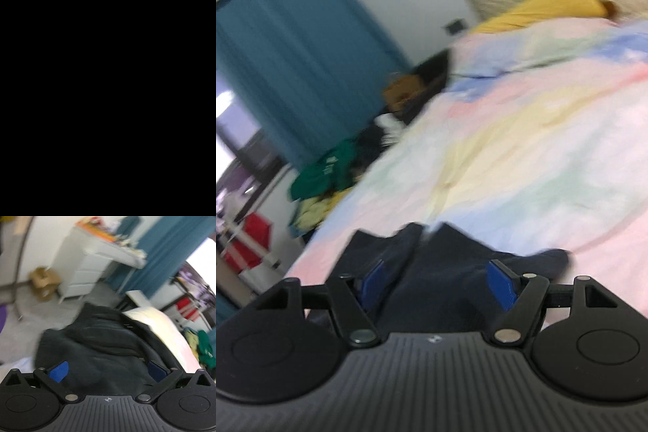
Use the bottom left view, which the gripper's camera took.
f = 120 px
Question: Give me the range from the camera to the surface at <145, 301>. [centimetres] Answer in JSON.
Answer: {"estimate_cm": 159.6}

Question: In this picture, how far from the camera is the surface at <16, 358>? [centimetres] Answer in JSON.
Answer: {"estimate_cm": 71.9}

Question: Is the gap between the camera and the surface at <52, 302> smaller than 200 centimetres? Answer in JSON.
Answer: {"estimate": true}

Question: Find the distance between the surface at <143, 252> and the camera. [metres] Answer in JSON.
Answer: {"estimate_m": 1.748}

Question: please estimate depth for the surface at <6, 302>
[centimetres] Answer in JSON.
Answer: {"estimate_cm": 89.7}

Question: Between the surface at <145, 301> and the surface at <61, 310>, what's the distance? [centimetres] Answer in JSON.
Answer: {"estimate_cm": 106.5}

